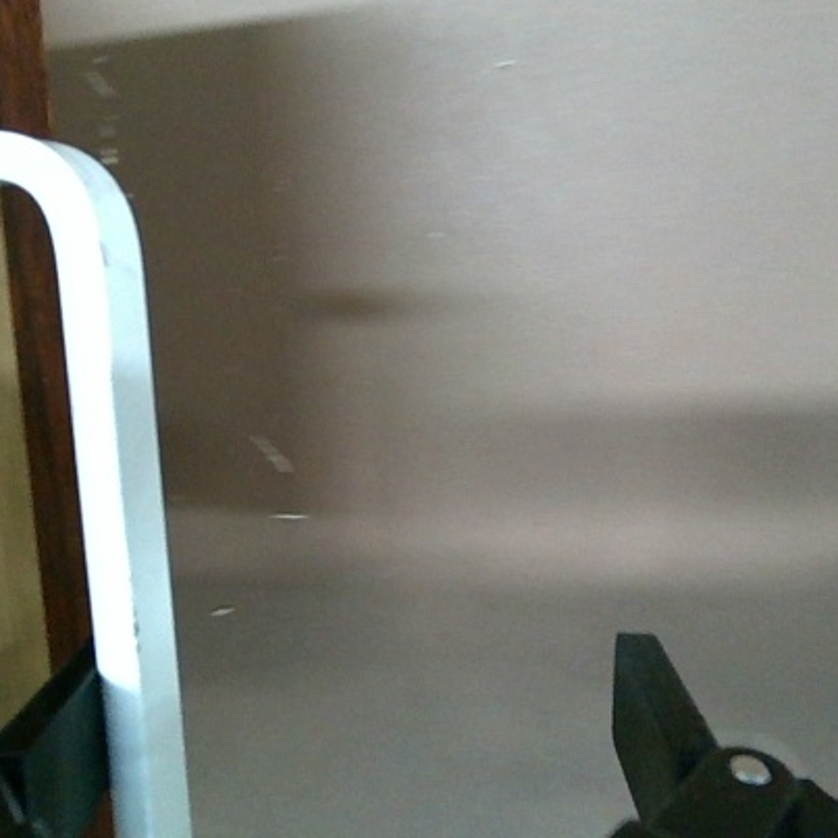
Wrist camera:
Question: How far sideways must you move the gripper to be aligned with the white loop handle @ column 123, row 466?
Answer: Roughly 3.5cm to the left for the white loop handle @ column 123, row 466.

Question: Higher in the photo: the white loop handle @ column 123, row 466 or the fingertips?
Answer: The white loop handle @ column 123, row 466 is higher in the photo.

